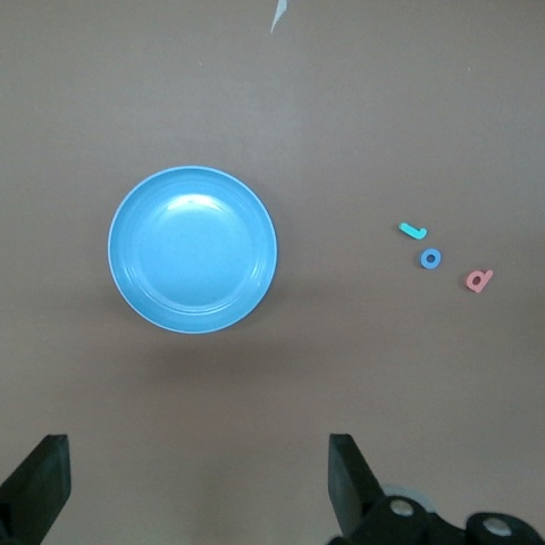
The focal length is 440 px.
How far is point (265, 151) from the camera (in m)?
0.520
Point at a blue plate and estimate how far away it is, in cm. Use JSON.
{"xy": [193, 250], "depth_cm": 53.4}
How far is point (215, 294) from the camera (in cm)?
54.0
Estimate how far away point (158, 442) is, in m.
0.582
